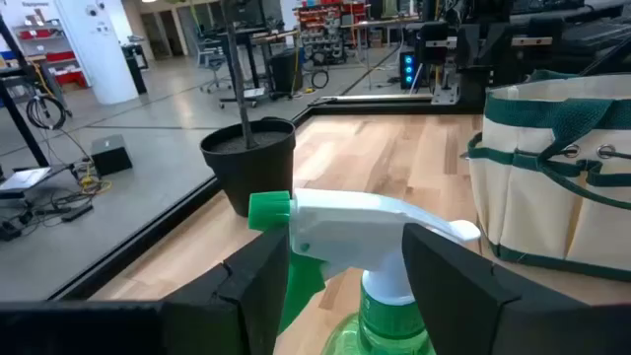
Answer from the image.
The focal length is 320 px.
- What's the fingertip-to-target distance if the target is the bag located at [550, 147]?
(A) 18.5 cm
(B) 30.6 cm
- (A)
